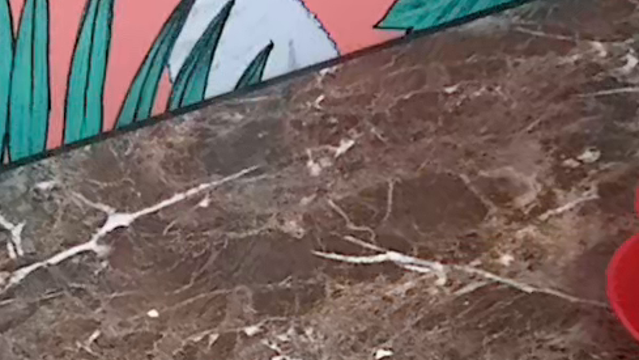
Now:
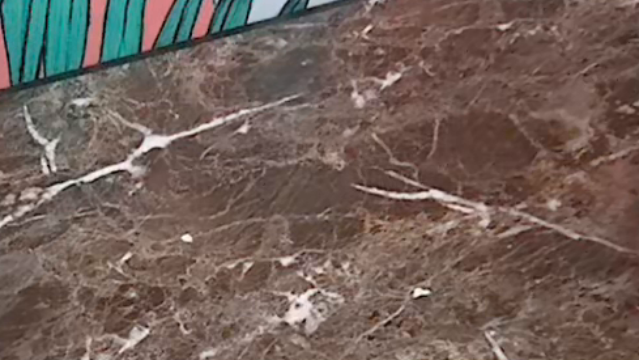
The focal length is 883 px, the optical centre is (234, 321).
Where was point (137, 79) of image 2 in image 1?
[99, 159]
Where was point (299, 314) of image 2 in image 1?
out of view
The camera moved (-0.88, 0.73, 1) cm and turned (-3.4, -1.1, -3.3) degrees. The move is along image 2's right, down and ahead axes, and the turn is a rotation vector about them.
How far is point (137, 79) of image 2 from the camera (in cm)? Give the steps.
Same point in image 1: (99, 159)
Lens distortion: small, but non-square pixels can throw off triangulation
Depth ≈ 60.4 cm
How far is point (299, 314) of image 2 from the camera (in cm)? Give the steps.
Same point in image 1: out of view, so can't triangulate
Depth ≈ 46.9 cm
